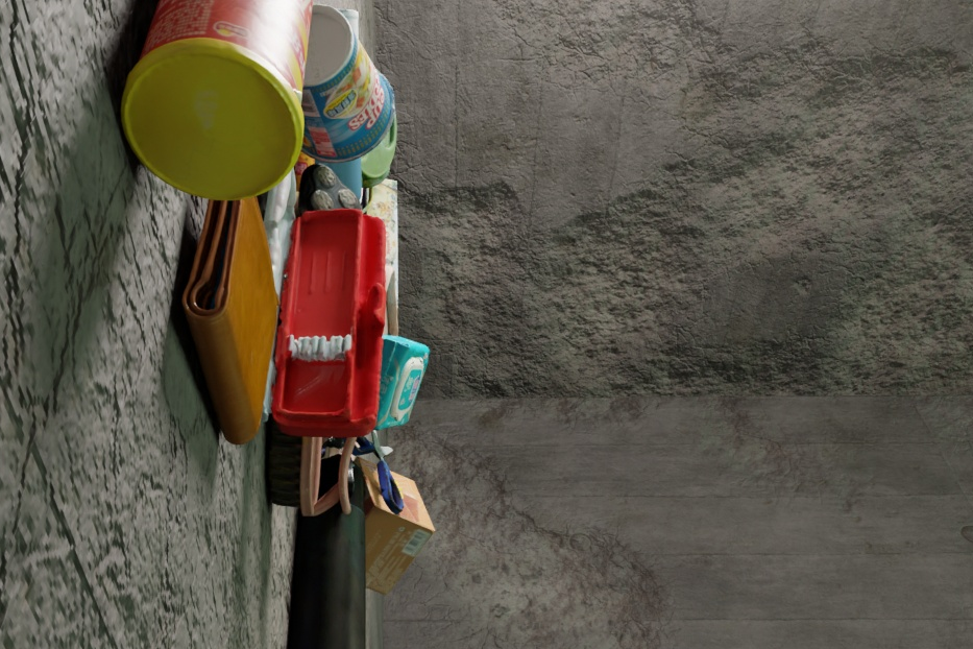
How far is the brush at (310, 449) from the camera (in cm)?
75.0
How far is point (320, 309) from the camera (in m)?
0.64
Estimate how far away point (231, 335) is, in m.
0.52
